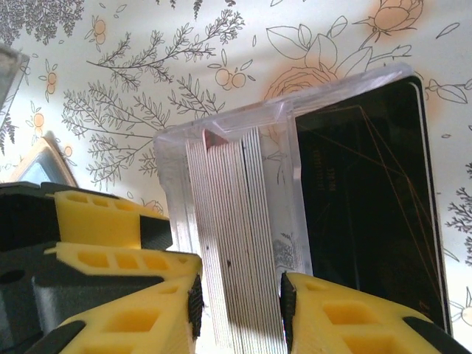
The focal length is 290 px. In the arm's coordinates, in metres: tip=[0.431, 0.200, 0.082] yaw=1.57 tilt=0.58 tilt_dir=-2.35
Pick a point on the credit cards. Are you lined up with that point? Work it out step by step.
Credit cards: pixel (243, 243)
Spot straight below the gripper: (255, 273)
Error right in the image ~ -0.004 m
Error up in the image ~ 0.011 m
Image right, in the arm's axes = (cos(yaw), sin(yaw)) = (cos(1.57), sin(1.57)) = (0.001, 1.000)
Image up, in the arm's axes = (-sin(yaw), cos(yaw)) = (-1.000, 0.001)
Move = error right * image right + error up * image up = -0.004 * (0.001, 1.000) + 0.011 * (-1.000, 0.001) = (-0.011, -0.004) m
Goal = tip + move = (0.431, 0.200) + (-0.011, -0.004) = (0.420, 0.196) m
Length of the move = sqrt((-0.011)**2 + (-0.004)**2) = 0.012 m
Lined up (within 0.02 m)? 0.012 < 0.02, so yes
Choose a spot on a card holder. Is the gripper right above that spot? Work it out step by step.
Card holder: pixel (40, 158)
Spot straight below the gripper: (255, 273)
Error right in the image ~ -0.207 m
Error up in the image ~ 0.047 m
Image right, in the arm's axes = (cos(yaw), sin(yaw)) = (cos(1.57), sin(1.57)) = (0.001, 1.000)
Image up, in the arm's axes = (-sin(yaw), cos(yaw)) = (-1.000, 0.001)
Move = error right * image right + error up * image up = -0.207 * (0.001, 1.000) + 0.047 * (-1.000, 0.001) = (-0.047, -0.207) m
Goal = tip + move = (0.431, 0.200) + (-0.047, -0.207) = (0.384, -0.007) m
Length of the move = sqrt((-0.047)**2 + (-0.207)**2) = 0.212 m
Lined up (within 0.02 m)? 0.212 >= 0.02, so no
